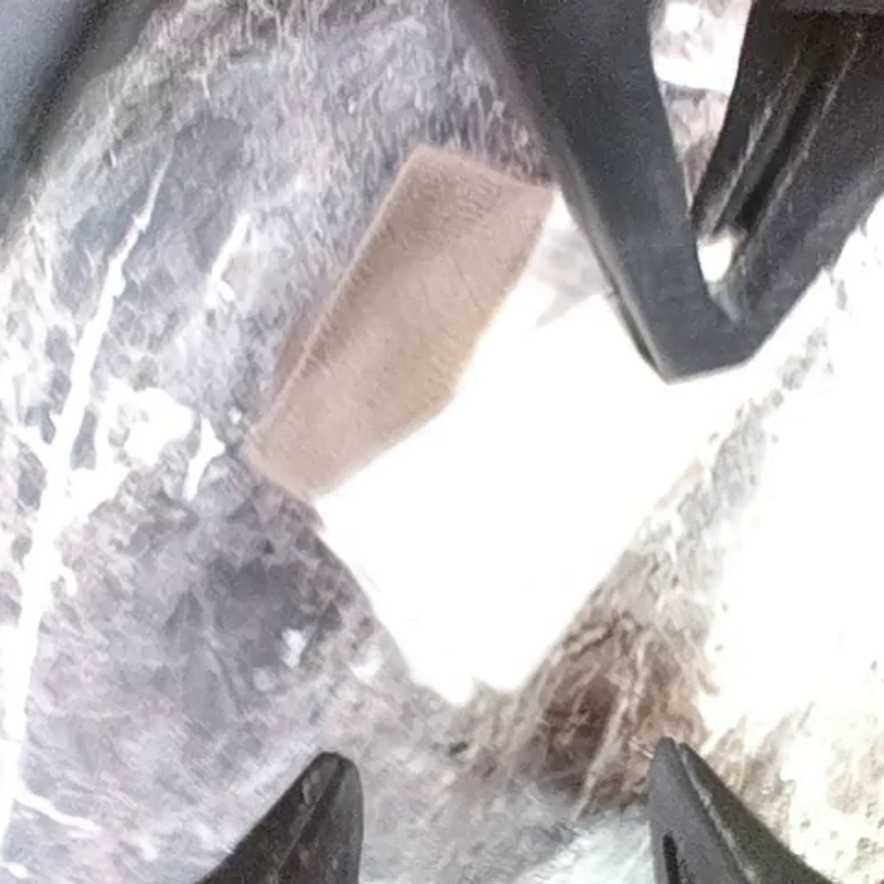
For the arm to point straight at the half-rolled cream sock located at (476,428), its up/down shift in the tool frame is 49mm up.
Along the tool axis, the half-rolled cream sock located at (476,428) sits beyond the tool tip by 24mm.
